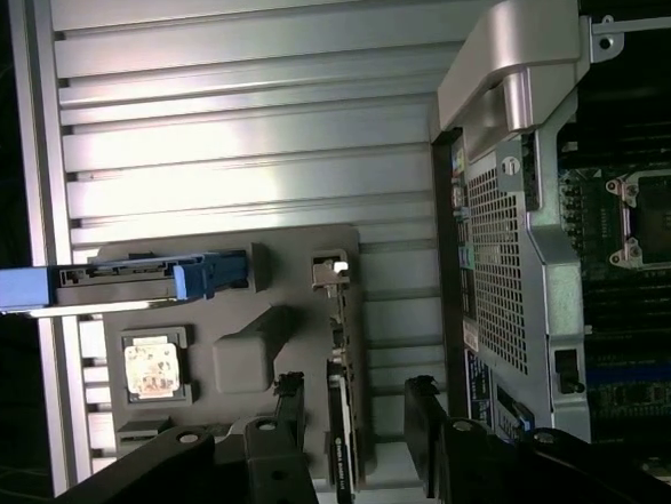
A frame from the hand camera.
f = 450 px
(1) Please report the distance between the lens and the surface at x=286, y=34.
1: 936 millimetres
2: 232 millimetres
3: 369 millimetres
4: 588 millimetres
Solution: 3
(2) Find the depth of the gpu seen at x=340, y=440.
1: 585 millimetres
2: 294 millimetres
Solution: 2
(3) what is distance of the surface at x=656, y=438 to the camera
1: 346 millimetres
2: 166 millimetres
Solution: 1
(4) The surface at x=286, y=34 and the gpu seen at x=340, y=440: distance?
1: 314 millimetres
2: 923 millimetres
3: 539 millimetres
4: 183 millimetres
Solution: 1
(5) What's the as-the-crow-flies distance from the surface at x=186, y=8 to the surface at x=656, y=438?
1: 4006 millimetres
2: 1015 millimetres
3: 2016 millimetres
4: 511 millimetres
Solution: 4
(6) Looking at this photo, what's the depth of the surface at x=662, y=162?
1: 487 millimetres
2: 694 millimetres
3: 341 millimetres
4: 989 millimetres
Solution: 3
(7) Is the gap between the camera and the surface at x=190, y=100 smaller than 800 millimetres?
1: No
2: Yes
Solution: 2
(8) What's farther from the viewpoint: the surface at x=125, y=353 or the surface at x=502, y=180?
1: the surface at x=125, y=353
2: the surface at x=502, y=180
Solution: 1
